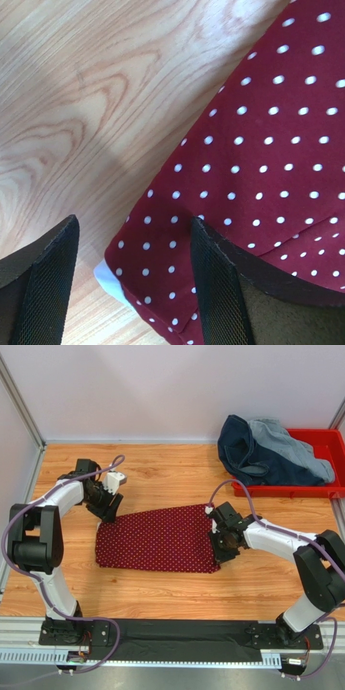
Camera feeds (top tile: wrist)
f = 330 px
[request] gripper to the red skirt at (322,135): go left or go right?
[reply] right
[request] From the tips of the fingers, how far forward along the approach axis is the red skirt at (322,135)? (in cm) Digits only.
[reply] 3.6
